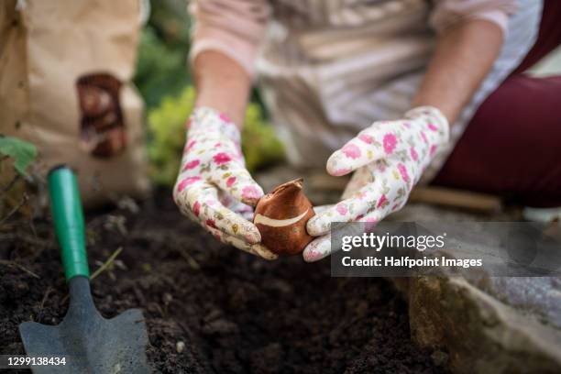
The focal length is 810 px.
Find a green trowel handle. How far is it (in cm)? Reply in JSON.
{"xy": [68, 221], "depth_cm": 83.6}
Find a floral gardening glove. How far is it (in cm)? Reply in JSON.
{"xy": [379, 172], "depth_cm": 79.1}
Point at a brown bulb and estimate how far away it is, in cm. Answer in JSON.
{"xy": [284, 218], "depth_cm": 72.4}
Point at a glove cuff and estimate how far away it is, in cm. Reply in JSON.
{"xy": [213, 124], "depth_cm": 87.2}
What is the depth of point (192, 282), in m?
0.893
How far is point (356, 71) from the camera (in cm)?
106.0
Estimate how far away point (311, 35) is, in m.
1.067
